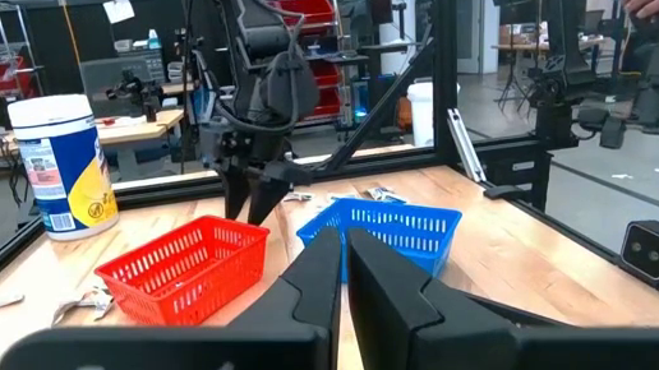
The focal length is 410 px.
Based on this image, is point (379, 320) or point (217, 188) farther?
point (217, 188)

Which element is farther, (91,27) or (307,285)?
(91,27)

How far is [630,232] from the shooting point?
434 millimetres

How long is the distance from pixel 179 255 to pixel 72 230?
260 millimetres

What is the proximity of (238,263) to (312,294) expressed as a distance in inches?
14.58

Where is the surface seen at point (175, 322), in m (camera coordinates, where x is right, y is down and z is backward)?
(-0.140, 0.124, -0.369)

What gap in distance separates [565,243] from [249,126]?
39.7 centimetres

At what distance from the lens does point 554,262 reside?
465mm

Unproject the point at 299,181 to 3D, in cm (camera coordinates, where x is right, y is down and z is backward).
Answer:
(-3.8, -0.4, -51.1)

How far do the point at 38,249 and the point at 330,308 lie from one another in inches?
28.18

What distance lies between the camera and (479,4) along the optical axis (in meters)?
3.794

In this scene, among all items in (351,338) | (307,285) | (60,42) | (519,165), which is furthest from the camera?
(60,42)

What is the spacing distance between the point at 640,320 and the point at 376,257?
1.295 ft

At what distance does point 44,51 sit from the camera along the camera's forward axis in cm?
305.7

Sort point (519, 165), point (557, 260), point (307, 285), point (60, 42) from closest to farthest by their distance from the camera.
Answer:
point (307, 285), point (557, 260), point (519, 165), point (60, 42)

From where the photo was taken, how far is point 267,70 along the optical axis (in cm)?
47.0

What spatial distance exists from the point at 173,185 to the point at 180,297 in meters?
0.455

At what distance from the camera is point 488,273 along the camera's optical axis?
450 millimetres

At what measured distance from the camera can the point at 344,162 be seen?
2.651 feet

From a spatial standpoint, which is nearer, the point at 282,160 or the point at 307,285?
the point at 307,285

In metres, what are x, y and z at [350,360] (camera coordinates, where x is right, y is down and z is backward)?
(0.017, 0.145, -0.346)

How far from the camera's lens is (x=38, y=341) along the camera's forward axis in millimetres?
34

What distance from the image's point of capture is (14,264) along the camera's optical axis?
569 millimetres
